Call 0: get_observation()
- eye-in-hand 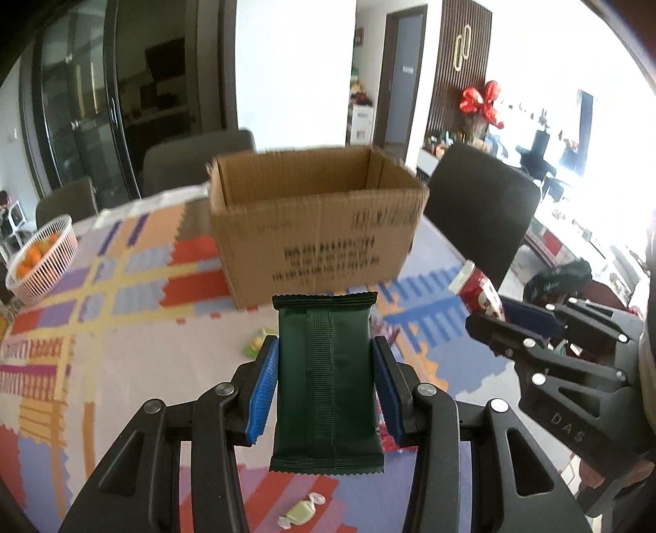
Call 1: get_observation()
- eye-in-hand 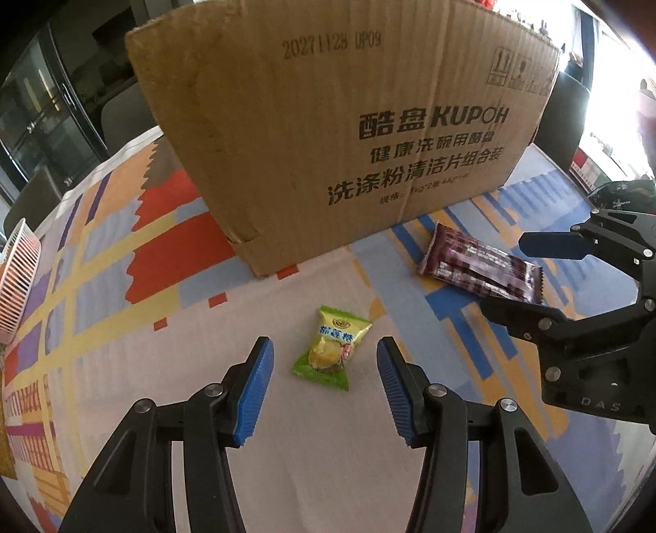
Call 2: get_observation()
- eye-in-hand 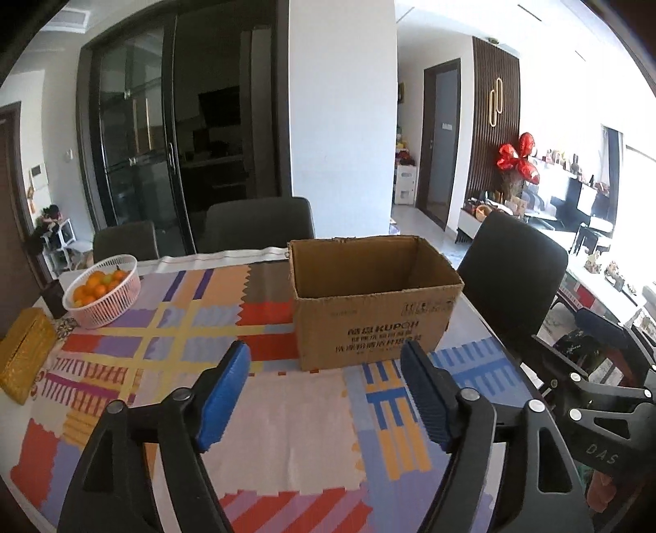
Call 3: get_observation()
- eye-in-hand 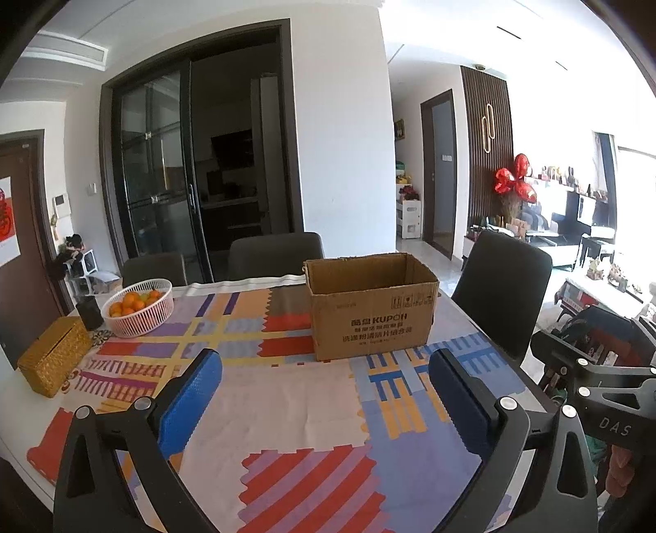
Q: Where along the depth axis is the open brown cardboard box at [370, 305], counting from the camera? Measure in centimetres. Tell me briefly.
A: Maybe 41.6 cm.
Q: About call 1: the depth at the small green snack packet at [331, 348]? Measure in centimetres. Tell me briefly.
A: Around 12.0 cm.
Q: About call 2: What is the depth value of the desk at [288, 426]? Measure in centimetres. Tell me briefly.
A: I'd estimate 29.3 cm.
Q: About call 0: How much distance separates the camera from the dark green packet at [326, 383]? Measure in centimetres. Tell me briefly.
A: 10.7 cm from the camera.
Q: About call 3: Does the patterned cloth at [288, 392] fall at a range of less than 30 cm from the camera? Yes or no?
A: no
